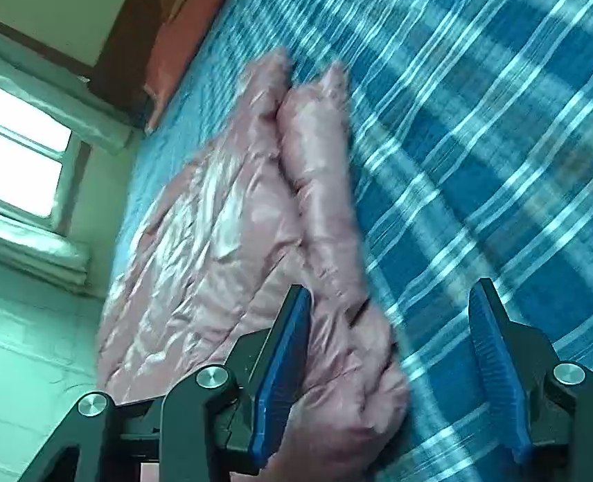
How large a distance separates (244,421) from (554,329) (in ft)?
0.250

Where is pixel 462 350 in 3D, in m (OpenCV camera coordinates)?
(0.047, 0.033, 0.116)

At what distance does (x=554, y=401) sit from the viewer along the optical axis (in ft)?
0.211

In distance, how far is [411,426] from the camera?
0.403ft

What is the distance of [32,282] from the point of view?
2611 millimetres

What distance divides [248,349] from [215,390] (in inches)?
0.73

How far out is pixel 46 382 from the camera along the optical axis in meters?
2.234

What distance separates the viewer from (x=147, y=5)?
162.6 cm

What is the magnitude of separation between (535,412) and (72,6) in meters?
2.257

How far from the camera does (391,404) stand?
122mm

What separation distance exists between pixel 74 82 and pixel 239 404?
2.245 meters

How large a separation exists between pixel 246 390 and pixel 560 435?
58 millimetres

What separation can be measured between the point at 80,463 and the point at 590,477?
8.0cm

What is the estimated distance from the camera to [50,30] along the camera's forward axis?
1698 mm

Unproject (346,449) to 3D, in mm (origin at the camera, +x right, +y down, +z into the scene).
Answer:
(12, 62, 117)

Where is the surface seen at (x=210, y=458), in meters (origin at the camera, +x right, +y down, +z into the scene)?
(-0.015, 0.034, 0.061)

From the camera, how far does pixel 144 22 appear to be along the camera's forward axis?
1.673 meters

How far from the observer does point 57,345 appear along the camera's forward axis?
2.459m
